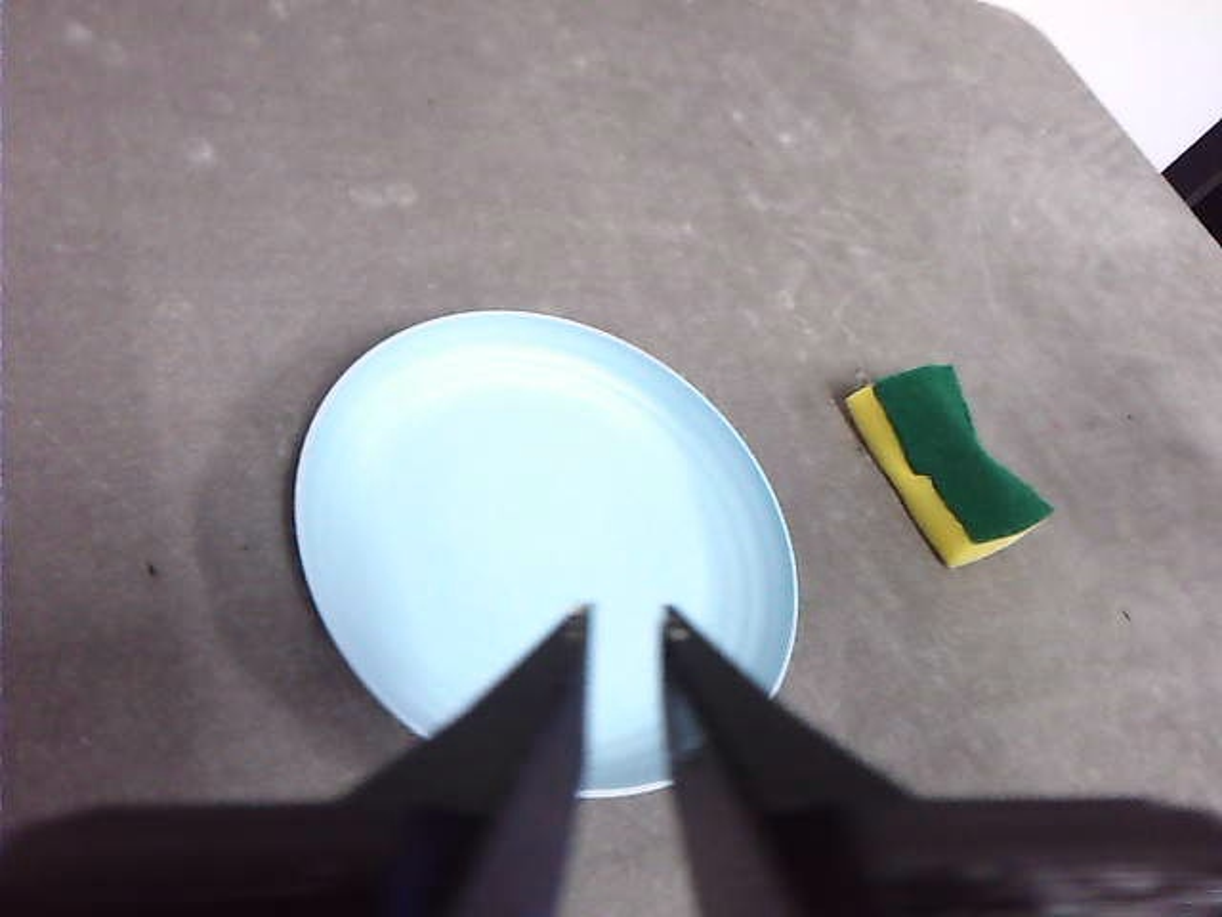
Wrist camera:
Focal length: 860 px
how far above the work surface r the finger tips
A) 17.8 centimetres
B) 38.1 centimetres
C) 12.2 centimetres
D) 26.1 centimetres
A
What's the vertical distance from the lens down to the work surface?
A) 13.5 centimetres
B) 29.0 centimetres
B
